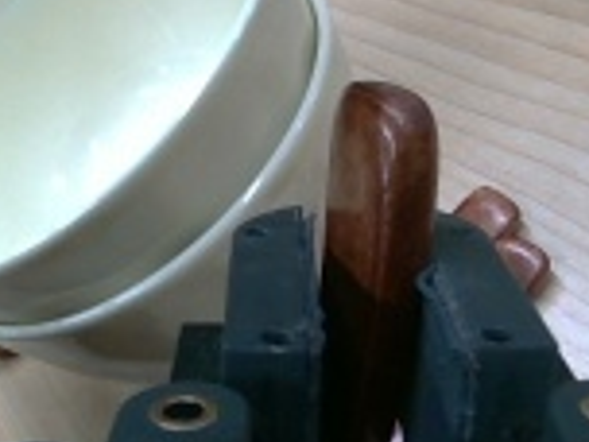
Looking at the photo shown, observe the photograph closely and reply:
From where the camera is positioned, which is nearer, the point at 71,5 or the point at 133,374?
the point at 133,374

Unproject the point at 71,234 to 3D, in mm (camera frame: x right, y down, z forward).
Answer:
(-40, 2, 151)

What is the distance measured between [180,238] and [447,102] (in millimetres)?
116

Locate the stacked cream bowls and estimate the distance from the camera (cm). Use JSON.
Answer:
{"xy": [79, 126], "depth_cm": 24.5}

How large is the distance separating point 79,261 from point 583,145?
13.1cm

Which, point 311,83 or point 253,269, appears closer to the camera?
point 253,269

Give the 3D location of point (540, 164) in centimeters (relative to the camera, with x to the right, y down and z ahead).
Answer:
(6.3, -1.4, 21.9)

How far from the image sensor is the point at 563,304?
0.191m

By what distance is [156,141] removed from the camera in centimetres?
14.9

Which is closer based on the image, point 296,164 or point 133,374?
point 296,164

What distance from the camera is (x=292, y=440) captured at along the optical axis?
77mm

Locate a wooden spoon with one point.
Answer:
(373,199)

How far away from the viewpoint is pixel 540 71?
23.8 centimetres

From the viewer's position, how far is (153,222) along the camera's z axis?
15.7 centimetres

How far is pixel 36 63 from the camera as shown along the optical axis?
0.241 metres

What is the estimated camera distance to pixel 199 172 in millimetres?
157

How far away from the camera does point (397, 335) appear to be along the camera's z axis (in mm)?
90

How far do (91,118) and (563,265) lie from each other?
0.138 meters

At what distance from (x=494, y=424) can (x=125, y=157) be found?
18.4 centimetres
